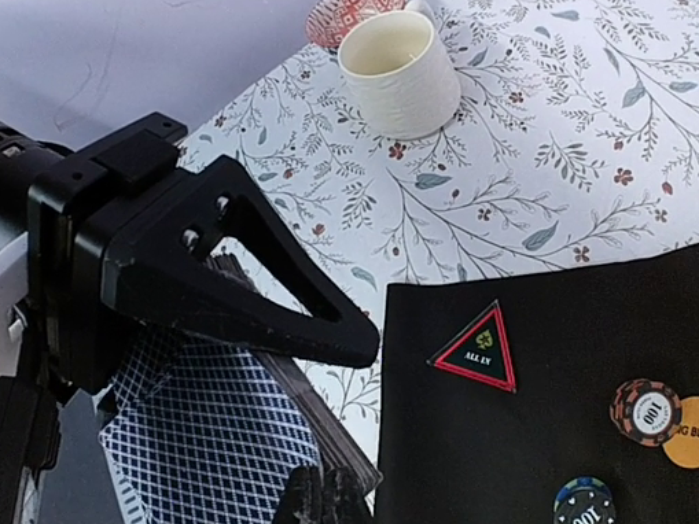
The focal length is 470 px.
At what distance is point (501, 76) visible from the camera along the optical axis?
42.0 cm

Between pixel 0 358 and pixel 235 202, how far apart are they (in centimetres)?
8.6

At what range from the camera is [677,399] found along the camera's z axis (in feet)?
0.779

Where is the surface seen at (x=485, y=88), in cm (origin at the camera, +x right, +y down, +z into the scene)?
(13.4, -16.7, 42.1)

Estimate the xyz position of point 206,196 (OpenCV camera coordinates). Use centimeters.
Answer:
(-4.1, -1.9, 12.8)

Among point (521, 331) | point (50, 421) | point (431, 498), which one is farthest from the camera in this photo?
point (521, 331)

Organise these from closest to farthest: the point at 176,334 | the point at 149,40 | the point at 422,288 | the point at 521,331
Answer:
1. the point at 176,334
2. the point at 521,331
3. the point at 422,288
4. the point at 149,40

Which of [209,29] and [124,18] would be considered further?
[209,29]

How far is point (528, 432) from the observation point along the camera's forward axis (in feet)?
0.963

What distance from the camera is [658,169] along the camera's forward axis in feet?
1.066

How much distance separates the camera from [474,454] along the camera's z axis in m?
0.301

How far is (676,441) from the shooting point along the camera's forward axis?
0.246m

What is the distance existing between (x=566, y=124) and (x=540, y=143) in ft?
0.107

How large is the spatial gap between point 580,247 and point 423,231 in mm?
130

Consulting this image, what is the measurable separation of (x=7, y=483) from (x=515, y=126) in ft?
1.389

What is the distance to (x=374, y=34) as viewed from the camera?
0.403 metres

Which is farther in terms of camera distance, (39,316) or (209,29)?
(209,29)

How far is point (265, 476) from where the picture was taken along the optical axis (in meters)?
0.115

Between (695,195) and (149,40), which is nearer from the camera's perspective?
(695,195)

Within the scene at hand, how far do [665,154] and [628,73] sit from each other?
96 millimetres

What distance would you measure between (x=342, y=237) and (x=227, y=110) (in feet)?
0.880

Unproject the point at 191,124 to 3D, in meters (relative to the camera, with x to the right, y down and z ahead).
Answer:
(-0.227, -0.199, 0.630)

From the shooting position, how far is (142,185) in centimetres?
11.7
